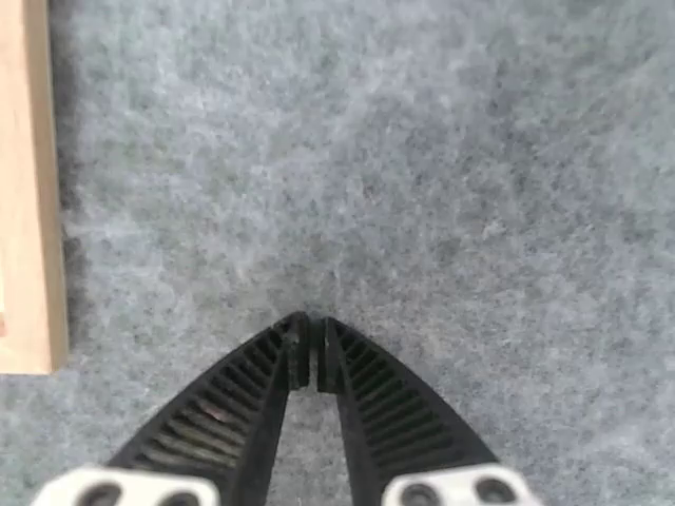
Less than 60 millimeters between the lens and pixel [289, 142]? No
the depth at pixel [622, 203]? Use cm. Around 11.5 centimeters
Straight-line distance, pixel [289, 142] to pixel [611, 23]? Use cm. Around 7.5 centimeters
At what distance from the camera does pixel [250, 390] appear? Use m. Around 0.097 meters
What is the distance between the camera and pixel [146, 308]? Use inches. Around 4.5 inches
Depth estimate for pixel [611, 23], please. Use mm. Around 104 millimeters
